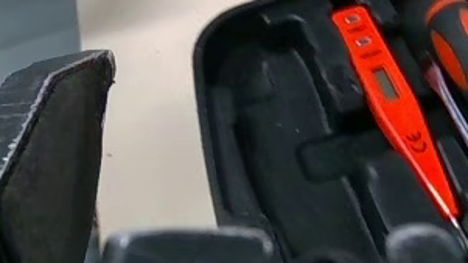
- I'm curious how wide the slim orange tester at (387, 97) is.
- 1.8 cm
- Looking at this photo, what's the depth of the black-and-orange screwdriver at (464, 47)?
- 25.2 cm
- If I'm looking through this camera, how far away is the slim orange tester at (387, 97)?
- 24.4 cm
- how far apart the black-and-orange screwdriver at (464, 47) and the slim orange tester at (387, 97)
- 3.9 cm
